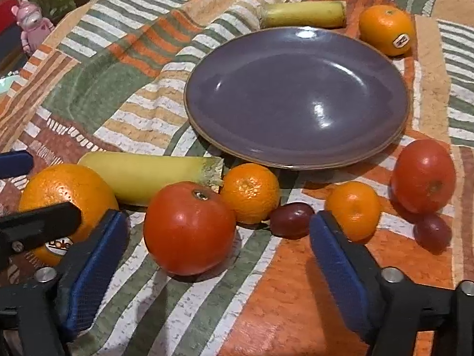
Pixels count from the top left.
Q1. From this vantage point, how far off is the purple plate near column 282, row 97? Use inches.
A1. 9.7 inches or so.

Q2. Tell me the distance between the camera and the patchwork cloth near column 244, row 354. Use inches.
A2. The depth is 4.3 inches.

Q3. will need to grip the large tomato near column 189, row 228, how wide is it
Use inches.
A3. Around 1.8 inches, I'd say.

